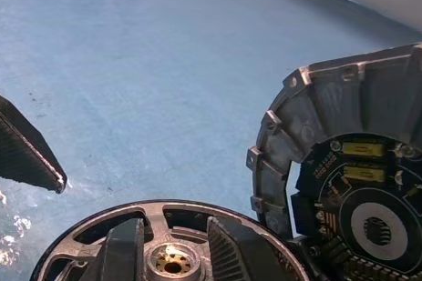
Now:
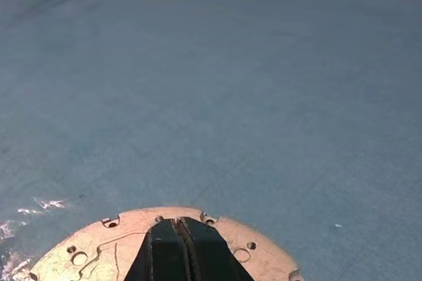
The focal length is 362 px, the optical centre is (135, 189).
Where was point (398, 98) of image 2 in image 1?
hidden
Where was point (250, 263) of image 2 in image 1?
out of view
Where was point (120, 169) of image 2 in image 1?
[151, 172]
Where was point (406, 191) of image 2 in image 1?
hidden
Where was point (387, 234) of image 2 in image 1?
out of view
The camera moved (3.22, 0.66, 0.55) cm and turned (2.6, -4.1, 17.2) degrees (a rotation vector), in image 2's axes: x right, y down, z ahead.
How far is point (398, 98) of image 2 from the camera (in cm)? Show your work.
Match in image 1: hidden, so can't triangulate
Depth ≈ 23.1 cm
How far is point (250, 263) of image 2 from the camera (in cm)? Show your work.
Match in image 1: out of view, so can't triangulate
Depth ≈ 10.8 cm
